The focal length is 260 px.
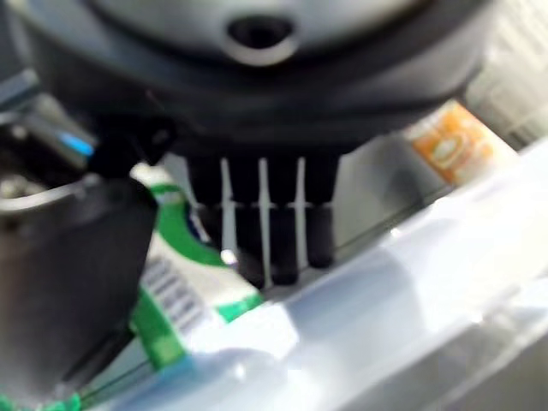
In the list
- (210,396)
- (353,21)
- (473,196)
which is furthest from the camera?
(473,196)

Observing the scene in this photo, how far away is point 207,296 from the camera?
0.350 feet

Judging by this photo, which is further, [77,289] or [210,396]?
[210,396]

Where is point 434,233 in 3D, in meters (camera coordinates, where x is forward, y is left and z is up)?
(0.118, -0.073, -0.008)

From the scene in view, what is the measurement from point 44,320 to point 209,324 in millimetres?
53

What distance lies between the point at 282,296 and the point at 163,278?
0.051m

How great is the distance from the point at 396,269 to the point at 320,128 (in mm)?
82

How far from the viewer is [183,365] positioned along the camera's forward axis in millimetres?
98

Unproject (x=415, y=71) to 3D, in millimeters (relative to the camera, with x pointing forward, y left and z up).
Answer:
(52, -29, 29)

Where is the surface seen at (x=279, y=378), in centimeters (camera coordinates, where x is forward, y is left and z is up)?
(10.1, -0.2, -6.3)

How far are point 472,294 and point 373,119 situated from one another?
9.6cm

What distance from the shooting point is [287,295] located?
0.118 metres

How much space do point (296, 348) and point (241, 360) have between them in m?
0.023

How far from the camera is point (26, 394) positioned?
8.1 centimetres

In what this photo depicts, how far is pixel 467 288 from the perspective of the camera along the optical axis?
0.111 meters

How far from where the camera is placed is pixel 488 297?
0.109m

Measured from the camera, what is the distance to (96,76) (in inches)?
2.00

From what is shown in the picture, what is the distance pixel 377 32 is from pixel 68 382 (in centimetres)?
13.3

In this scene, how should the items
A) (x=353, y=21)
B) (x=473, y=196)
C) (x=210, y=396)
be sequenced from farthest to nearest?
(x=473, y=196), (x=210, y=396), (x=353, y=21)

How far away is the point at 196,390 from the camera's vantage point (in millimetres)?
94

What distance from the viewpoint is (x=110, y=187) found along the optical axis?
5.9cm

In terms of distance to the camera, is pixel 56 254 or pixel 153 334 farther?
pixel 153 334

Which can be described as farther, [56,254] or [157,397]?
[157,397]
